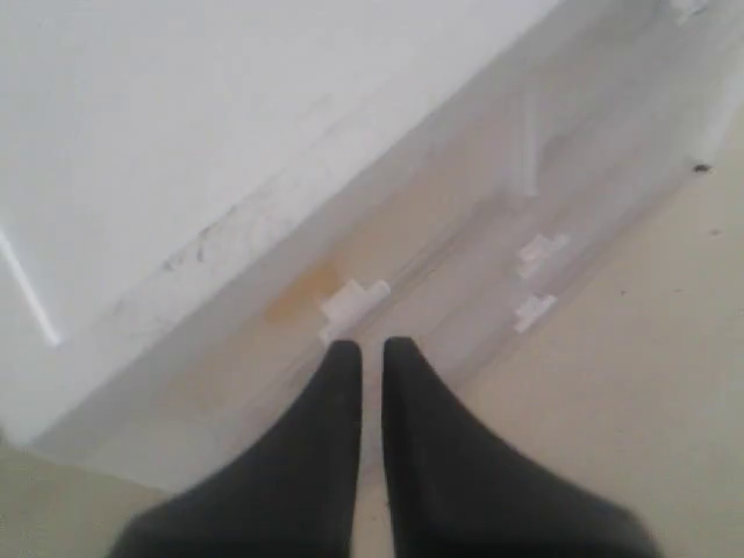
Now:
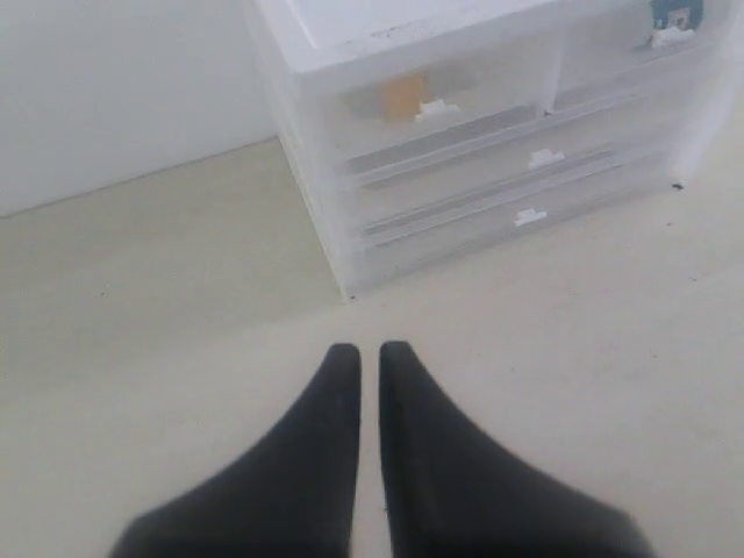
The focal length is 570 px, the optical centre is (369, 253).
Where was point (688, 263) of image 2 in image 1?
out of view
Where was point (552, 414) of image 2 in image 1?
out of view
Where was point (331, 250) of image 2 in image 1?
hidden
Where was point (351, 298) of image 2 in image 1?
hidden
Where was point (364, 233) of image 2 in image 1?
hidden
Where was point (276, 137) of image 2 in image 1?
hidden
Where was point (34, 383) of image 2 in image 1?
out of view
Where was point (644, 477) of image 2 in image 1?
out of view
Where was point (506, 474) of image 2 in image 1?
on the gripper
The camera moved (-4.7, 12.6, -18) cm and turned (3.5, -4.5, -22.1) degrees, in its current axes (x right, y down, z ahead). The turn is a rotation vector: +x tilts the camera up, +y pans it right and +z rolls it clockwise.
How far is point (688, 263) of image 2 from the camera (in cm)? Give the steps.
Same point in image 1: out of view, so can't triangulate
Depth by eye ≈ 50.1 cm
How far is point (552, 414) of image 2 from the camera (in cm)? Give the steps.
Same point in image 1: out of view, so can't triangulate
Depth by eye ≈ 42.8 cm
